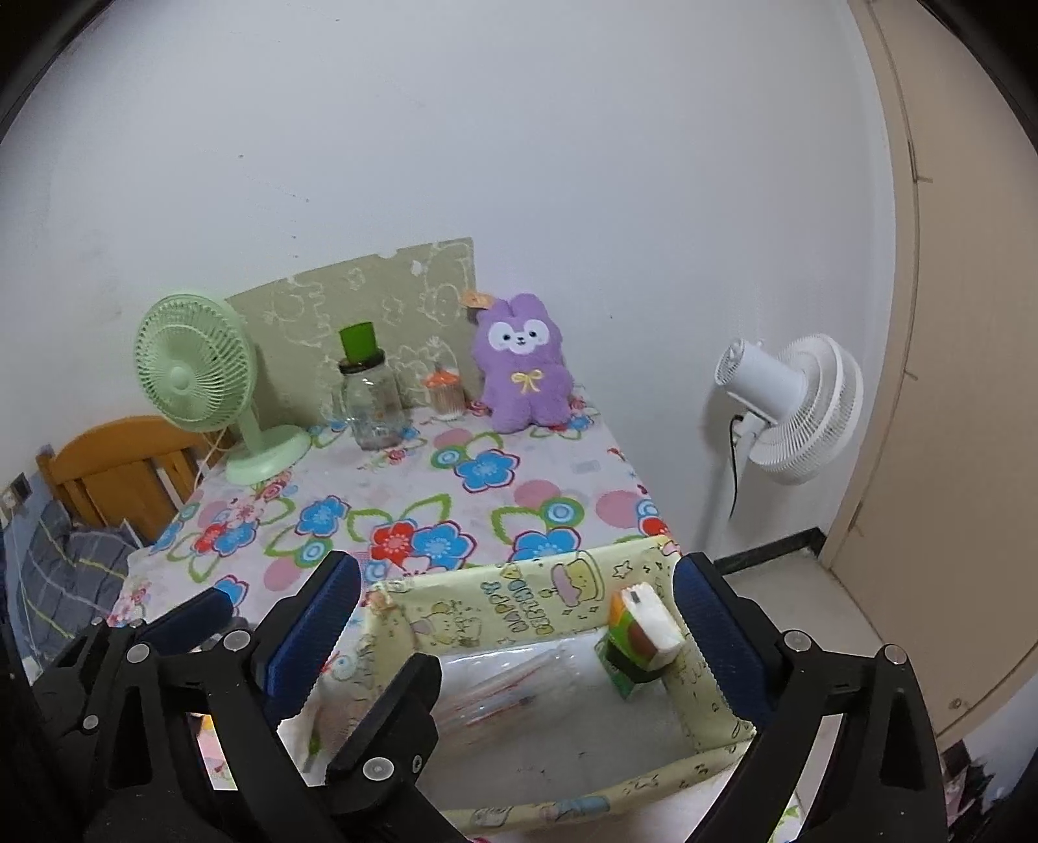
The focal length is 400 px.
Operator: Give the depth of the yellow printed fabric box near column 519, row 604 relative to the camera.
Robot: 24.7 centimeters
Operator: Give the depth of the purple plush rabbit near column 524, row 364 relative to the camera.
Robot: 56.9 centimeters
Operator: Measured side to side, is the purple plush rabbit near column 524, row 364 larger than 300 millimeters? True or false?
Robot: false
